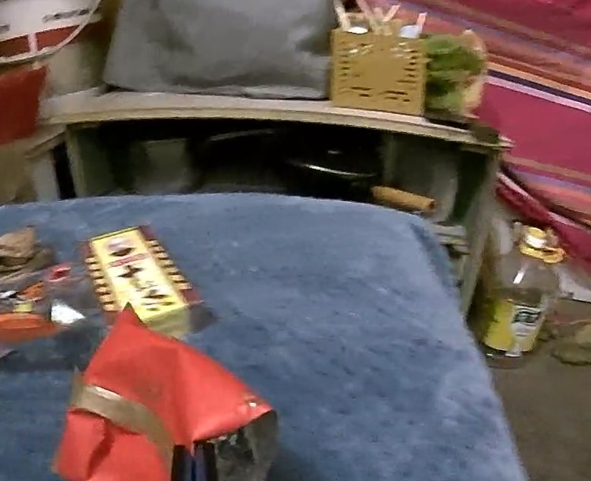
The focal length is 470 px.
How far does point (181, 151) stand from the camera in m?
0.871

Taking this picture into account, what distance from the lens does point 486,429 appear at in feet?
0.714

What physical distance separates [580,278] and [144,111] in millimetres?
1232

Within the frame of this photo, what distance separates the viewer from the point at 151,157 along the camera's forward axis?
859mm

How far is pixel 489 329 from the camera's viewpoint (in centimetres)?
103.8

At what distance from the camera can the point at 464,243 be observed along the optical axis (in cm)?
80.7

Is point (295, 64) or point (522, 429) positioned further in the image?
point (522, 429)

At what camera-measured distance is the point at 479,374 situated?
10.40 inches

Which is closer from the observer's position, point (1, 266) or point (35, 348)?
point (35, 348)

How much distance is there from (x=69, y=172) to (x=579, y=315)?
1356 mm

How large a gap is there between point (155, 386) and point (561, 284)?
138.2cm

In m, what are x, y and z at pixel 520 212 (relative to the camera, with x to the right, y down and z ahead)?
(0.614, -0.102, 1.169)

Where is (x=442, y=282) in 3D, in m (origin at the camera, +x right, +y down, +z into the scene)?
(0.120, 0.030, 0.368)

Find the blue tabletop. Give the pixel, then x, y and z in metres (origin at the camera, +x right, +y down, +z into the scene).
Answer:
(341, 323), at (0.029, 0.051, 0.289)

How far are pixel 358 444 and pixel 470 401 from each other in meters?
0.076

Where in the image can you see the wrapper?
[159, 422]

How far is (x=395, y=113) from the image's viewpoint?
749 mm

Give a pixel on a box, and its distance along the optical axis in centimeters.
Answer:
(140,281), 29.2 centimeters

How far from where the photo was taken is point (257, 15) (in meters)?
0.729

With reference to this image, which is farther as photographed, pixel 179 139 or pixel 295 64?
pixel 179 139
